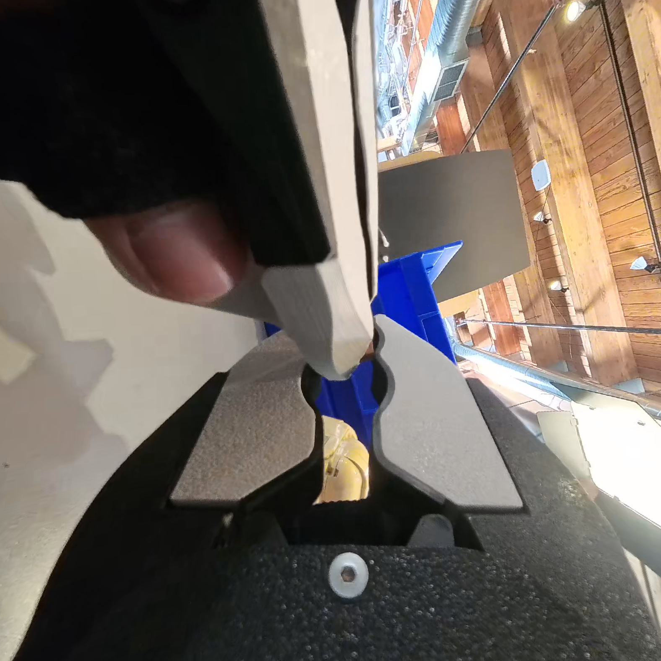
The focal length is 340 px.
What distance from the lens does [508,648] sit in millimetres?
41

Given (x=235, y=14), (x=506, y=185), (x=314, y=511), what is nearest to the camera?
(x=235, y=14)

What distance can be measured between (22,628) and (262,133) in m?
0.127

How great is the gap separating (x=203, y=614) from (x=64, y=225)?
15.2 cm

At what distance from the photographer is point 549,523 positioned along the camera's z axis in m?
0.058

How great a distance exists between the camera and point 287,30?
3.8 centimetres

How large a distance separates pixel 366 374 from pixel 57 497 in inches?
9.84

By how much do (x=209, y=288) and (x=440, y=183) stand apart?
75.4cm

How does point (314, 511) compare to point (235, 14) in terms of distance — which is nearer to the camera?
point (235, 14)

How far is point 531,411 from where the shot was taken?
4344 millimetres

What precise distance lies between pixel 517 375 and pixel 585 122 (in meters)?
2.757

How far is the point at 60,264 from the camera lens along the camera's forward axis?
133mm

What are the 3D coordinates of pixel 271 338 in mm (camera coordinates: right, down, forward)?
(-19, 3, 111)

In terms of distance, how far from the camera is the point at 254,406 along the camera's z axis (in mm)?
85

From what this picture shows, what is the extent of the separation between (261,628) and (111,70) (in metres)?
0.073

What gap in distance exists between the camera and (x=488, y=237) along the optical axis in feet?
2.483

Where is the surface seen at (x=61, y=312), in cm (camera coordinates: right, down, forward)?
(-9.6, -0.6, 12.7)

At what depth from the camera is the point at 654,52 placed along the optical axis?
197.0 cm

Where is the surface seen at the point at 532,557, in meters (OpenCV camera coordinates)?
(0.034, 0.038, 0.053)

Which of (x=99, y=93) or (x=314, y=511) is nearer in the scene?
(x=99, y=93)

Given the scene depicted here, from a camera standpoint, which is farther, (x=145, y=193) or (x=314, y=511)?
(x=314, y=511)

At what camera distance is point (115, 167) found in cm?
4.8

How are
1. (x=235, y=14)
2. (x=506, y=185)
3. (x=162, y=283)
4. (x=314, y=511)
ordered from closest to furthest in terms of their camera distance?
(x=235, y=14), (x=162, y=283), (x=314, y=511), (x=506, y=185)
